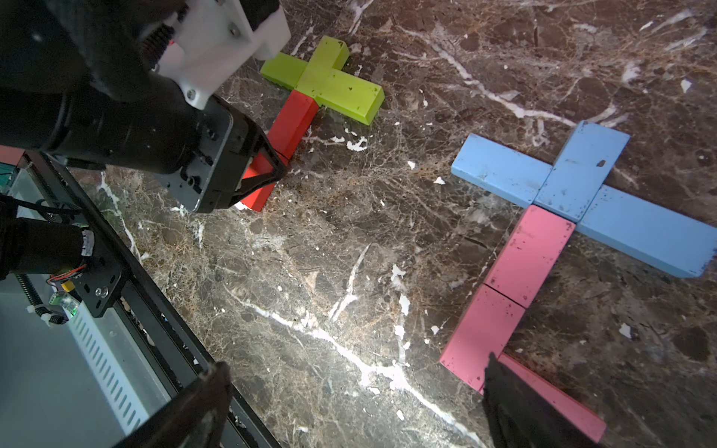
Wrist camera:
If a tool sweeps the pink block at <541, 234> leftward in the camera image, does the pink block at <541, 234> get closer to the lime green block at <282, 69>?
Yes
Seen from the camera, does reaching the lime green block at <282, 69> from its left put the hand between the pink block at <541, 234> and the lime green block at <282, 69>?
No
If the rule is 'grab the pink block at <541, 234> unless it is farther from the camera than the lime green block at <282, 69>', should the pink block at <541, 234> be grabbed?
Yes
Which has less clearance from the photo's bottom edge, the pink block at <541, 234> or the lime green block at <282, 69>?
The pink block
